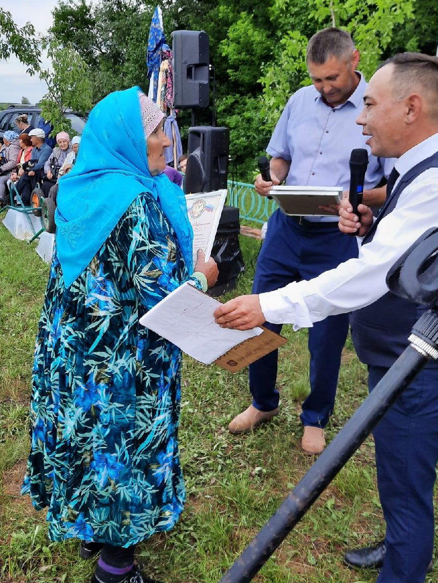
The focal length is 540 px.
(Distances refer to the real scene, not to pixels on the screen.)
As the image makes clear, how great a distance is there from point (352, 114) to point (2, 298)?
411cm

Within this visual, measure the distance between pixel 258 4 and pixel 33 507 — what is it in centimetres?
1592

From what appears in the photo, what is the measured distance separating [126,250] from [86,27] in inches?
761

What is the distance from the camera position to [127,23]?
1605 cm

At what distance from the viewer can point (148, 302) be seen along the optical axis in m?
1.73

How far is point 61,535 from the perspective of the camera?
6.68 feet

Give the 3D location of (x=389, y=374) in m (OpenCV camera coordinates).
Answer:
(0.31, 0.15, 1.02)

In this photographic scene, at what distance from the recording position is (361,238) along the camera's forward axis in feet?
9.99

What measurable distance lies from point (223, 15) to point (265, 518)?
1573cm

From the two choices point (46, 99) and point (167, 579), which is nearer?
point (167, 579)

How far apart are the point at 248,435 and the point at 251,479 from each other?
0.38 meters

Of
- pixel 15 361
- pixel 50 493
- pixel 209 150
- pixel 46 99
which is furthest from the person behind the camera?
pixel 46 99

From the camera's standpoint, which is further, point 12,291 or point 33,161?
point 33,161

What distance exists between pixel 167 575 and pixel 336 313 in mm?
1433

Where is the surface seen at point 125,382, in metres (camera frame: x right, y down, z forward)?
(-0.32, 0.31, 1.86)

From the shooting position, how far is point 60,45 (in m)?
8.22

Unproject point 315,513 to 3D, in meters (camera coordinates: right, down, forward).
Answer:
(0.47, 1.09, 2.74)

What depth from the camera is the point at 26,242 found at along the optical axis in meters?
8.01

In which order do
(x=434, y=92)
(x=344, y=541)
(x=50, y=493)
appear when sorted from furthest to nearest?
(x=344, y=541) > (x=50, y=493) > (x=434, y=92)

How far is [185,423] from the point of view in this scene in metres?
3.45

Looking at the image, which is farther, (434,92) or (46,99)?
(46,99)

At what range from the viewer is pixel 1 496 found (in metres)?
2.77

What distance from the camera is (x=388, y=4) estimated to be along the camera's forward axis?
6.51m
